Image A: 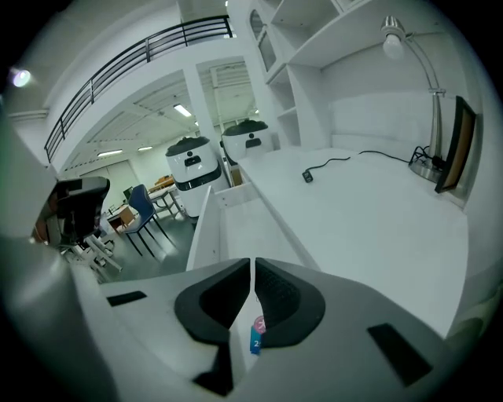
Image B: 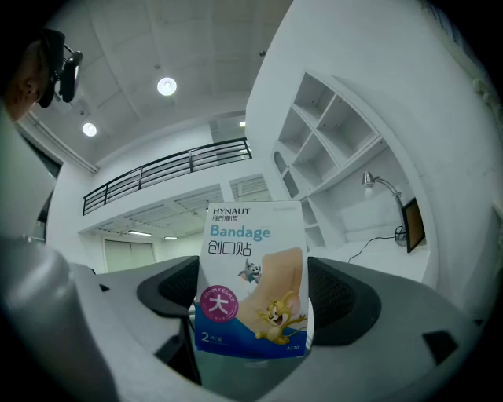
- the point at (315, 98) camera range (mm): 657
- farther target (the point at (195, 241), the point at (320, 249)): point at (195, 241)
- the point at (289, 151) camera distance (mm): 1055
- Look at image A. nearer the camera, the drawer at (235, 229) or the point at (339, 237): point at (339, 237)
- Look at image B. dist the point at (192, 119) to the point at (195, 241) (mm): 5786
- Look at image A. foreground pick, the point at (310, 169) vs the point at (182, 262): point at (310, 169)
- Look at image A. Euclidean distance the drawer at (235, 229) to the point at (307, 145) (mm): 574
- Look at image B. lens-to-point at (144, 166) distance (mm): 2538
